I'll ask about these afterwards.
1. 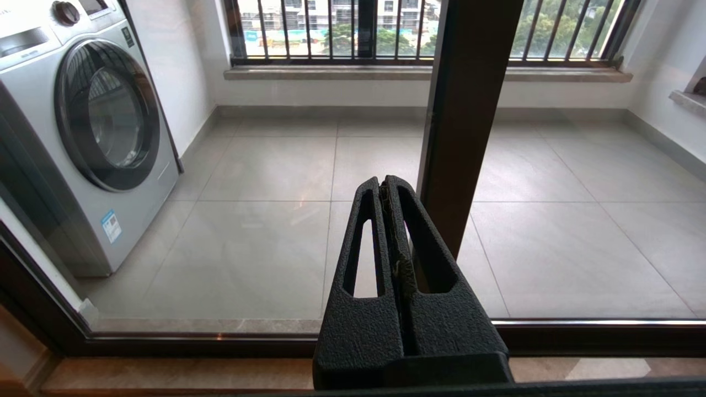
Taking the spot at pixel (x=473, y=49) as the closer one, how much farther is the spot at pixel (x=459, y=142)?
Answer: roughly 84 mm
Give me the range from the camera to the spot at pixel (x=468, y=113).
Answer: roughly 470 mm
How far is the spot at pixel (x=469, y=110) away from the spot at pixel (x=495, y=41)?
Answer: roughly 88 mm
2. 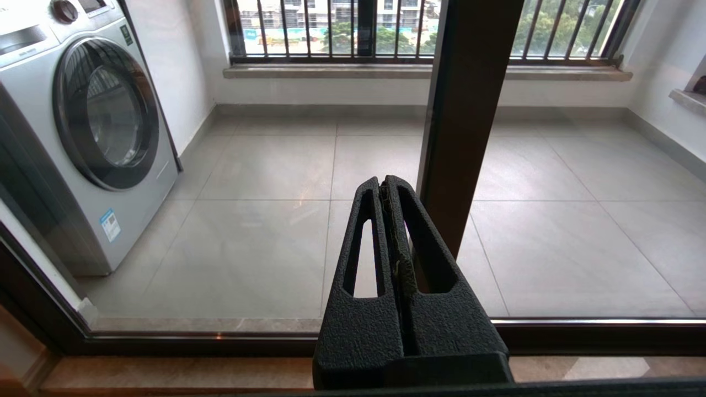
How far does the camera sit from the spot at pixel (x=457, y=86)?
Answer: roughly 449 mm
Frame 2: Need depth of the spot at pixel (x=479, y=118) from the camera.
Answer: roughly 472 mm
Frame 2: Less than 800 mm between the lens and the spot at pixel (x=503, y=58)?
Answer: yes
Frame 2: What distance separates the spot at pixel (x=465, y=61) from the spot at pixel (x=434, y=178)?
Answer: roughly 182 mm
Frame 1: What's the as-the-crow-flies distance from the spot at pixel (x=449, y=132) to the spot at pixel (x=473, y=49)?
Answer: roughly 115 mm
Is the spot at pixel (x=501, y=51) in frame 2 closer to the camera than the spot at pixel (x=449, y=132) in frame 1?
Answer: yes
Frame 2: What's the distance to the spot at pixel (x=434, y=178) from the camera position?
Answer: roughly 550 mm
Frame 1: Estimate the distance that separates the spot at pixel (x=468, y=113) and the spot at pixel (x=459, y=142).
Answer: roughly 45 mm
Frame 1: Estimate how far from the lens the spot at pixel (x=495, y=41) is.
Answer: roughly 409 mm
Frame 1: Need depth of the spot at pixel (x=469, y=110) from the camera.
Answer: roughly 467 mm
